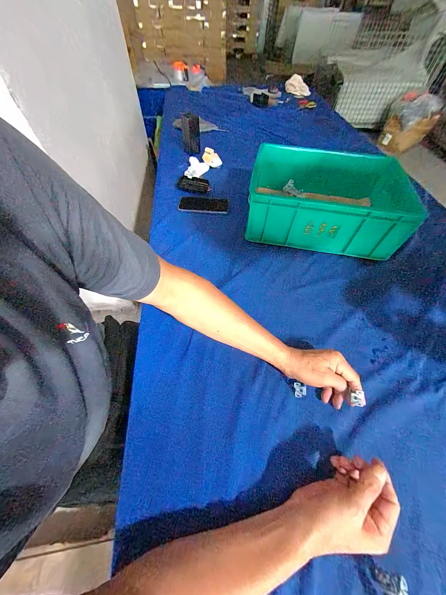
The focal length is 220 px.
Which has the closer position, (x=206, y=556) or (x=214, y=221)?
(x=206, y=556)

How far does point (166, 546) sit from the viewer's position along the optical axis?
271 millimetres

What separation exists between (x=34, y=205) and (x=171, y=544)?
0.404 meters

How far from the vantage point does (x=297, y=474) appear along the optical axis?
33.6 cm

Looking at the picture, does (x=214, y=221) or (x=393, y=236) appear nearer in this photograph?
(x=393, y=236)

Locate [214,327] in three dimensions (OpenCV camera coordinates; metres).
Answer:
(-0.014, 0.051, 0.370)

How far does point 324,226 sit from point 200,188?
450 mm

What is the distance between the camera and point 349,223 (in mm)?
530

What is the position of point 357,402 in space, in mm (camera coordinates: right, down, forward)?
(220, 171, 355)

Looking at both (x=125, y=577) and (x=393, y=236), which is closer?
(x=125, y=577)

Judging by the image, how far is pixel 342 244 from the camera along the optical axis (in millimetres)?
585

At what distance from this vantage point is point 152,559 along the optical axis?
260 millimetres

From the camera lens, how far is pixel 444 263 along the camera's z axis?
546 mm

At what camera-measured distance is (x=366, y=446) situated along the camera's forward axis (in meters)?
0.355

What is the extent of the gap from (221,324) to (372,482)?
0.912ft

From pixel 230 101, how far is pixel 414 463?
169.3 centimetres

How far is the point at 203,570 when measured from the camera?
0.247 m

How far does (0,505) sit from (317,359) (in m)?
0.393

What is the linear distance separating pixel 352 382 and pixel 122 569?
0.390 meters

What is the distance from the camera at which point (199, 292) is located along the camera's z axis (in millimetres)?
347

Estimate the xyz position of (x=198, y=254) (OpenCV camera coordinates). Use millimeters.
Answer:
(-73, -126, 642)

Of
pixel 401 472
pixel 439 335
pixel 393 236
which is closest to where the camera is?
pixel 401 472

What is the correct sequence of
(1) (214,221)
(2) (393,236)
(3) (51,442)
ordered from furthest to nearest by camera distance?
(1) (214,221)
(2) (393,236)
(3) (51,442)
